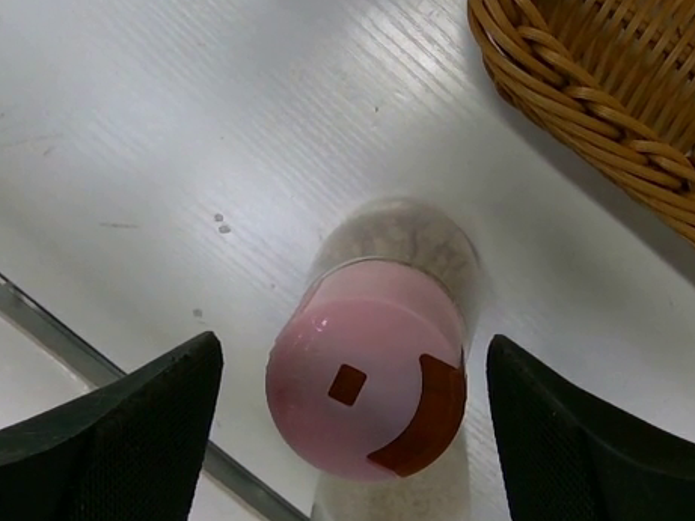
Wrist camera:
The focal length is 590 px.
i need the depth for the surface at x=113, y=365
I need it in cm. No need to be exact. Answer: 27 cm
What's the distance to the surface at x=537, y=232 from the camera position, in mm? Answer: 222 mm
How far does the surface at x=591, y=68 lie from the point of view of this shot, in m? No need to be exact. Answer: 0.20 m
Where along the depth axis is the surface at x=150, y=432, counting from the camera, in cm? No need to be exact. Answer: 11 cm
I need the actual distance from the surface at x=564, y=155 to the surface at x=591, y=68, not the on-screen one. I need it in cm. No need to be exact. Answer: 3 cm
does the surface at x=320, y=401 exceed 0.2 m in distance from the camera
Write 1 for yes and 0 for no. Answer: 0
